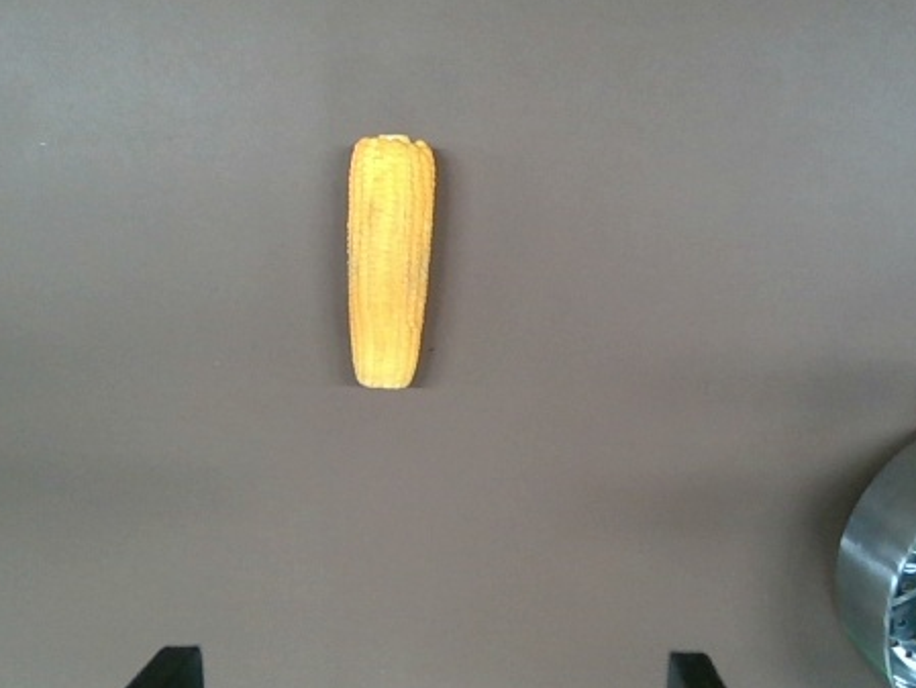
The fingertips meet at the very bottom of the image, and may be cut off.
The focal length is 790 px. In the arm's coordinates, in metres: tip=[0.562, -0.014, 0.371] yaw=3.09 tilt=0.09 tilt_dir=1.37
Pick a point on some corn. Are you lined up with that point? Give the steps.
Corn: pixel (392, 166)
Where the gripper would land: (479, 359)
Error right in the picture ~ -0.047 m
Error up in the picture ~ 0.124 m
Picture right, in the arm's axes = (cos(yaw), sin(yaw)) = (cos(3.09), sin(3.09)) = (-0.999, 0.052)
Picture up, in the arm's axes = (-sin(yaw), cos(yaw)) = (-0.052, -0.999)
Move = error right * picture right + error up * picture up = -0.047 * (-0.999, 0.052) + 0.124 * (-0.052, -0.999) = (0.041, -0.126) m
New position = tip + move = (0.562, -0.014) + (0.041, -0.126) = (0.603, -0.140) m
Distance to move = sqrt(0.041**2 + (-0.126)**2) = 0.133 m
Lined up (within 0.02 m)? 0.133 >= 0.02, so no
